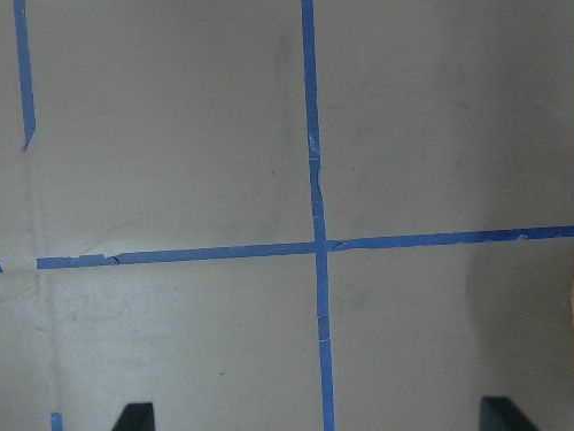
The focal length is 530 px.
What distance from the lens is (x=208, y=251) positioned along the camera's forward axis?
18.42 inches

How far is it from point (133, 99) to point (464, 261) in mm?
320

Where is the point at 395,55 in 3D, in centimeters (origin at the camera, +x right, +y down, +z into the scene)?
(9.2, -13.5, 45.6)

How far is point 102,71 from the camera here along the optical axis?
0.453 m

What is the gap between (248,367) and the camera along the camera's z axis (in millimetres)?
478

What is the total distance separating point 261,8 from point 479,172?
0.233 metres

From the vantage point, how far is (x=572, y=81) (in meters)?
0.461

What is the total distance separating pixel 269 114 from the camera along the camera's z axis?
0.458m

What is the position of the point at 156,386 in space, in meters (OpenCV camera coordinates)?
(-0.118, 0.154, 0.478)

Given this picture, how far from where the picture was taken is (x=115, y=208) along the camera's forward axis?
0.463 metres

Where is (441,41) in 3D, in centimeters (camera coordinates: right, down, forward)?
(13.0, -14.7, 45.6)

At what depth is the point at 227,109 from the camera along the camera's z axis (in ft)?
1.501

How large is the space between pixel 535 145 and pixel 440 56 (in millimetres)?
112

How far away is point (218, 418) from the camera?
0.482m

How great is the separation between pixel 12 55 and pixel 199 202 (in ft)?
0.663

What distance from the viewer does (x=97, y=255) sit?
18.37 inches

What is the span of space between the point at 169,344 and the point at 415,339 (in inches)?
8.64

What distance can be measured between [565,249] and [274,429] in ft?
0.995
